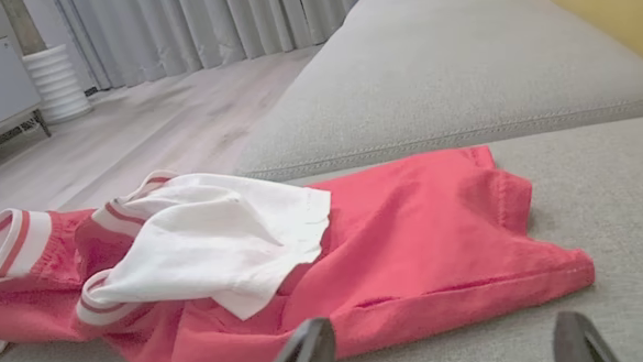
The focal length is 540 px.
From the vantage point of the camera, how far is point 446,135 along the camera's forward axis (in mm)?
598

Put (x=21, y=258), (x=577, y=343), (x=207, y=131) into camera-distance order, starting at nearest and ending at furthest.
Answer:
(x=577, y=343) → (x=21, y=258) → (x=207, y=131)

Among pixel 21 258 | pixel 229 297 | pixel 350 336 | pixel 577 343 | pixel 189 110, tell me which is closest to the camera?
pixel 577 343

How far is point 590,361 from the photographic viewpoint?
3.13 inches

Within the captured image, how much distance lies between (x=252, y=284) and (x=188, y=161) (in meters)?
1.887

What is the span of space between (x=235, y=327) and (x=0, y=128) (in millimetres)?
2986

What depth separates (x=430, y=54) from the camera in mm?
814

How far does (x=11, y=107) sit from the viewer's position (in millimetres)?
2953

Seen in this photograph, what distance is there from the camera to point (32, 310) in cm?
29.5

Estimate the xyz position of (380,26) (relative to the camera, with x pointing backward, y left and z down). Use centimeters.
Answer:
(-115.6, -12.3, -30.2)

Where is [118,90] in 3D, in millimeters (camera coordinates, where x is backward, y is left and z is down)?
(-4065, 1298, -558)

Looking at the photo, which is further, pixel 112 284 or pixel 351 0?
pixel 351 0

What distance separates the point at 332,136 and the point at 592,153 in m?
0.351

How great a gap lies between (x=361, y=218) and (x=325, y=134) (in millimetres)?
358

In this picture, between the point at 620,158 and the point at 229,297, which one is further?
the point at 620,158

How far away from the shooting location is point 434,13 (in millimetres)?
1145

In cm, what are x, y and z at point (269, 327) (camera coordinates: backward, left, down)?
(-24.7, 2.4, 6.6)

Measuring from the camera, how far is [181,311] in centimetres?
25.8

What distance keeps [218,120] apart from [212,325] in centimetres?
232.2

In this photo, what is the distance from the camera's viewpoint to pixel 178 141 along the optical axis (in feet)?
7.753

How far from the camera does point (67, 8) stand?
405.2 centimetres

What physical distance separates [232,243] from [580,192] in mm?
192

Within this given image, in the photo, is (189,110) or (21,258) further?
(189,110)
